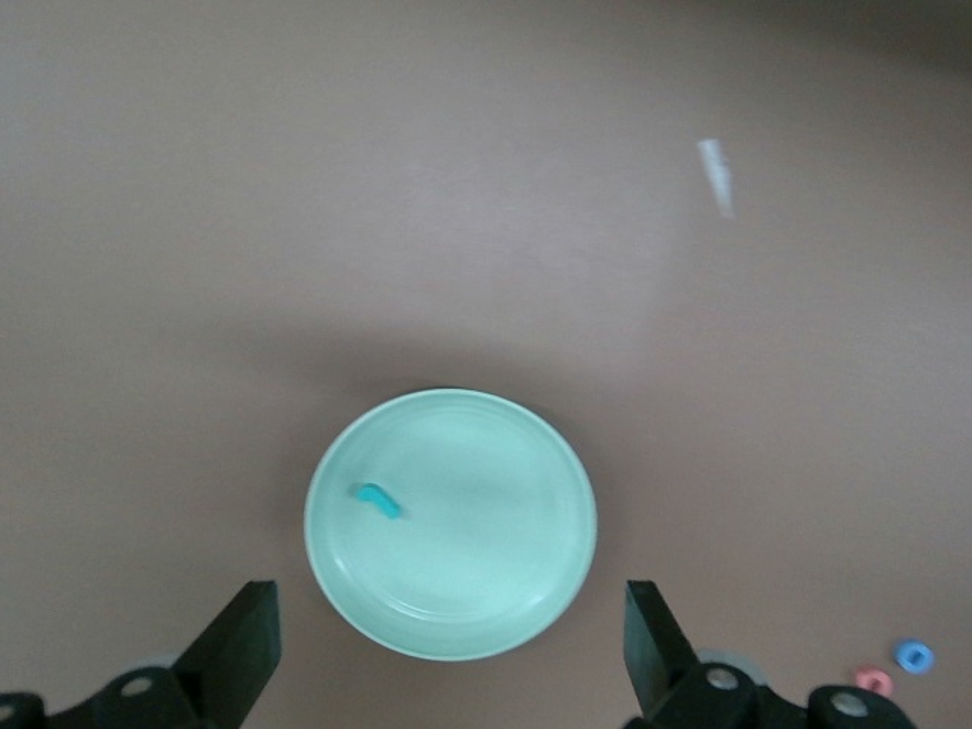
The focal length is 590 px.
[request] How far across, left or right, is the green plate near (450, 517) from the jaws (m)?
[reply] left by 0.019 meters
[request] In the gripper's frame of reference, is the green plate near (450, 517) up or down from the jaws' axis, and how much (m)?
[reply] down by 0.065 meters
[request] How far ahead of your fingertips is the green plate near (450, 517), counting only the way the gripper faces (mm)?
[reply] about 253 millimeters
